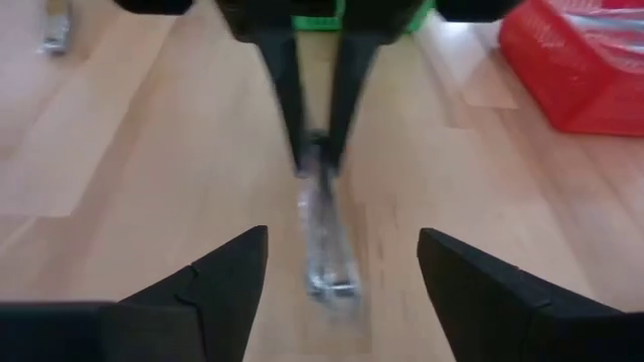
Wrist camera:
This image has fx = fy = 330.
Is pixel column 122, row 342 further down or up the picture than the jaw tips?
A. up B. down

B

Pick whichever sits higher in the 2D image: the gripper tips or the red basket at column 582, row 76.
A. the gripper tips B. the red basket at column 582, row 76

B

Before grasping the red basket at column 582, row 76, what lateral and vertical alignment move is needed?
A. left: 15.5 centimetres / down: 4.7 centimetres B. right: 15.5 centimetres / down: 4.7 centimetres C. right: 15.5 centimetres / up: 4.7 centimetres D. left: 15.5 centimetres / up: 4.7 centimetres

C

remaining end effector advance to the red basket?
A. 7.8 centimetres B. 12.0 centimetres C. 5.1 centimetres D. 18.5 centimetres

B

